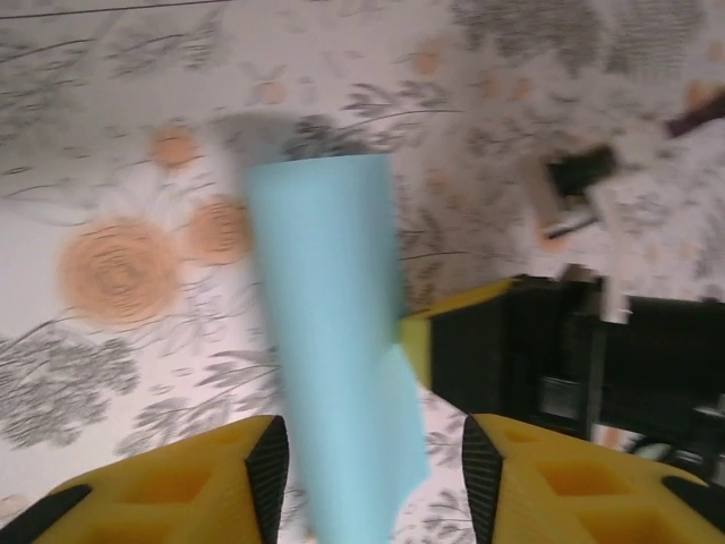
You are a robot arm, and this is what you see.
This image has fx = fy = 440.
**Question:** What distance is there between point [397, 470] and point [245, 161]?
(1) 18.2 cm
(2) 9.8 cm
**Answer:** (1)

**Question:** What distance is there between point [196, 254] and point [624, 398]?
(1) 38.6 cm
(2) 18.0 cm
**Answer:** (2)

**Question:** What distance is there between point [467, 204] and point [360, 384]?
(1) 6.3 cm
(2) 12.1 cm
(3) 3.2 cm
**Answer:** (2)

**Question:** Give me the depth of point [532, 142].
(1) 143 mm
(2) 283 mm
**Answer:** (2)

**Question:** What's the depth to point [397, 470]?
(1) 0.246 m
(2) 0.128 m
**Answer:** (1)

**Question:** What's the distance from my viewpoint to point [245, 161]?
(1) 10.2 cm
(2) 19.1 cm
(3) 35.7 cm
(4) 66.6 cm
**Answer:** (2)

